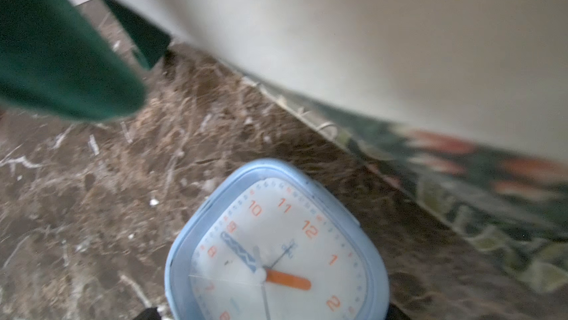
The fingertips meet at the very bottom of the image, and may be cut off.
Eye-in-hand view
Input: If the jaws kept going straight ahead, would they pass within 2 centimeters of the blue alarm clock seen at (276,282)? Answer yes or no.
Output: yes
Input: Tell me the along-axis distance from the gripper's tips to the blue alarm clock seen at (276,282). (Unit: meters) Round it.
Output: 0.01 meters
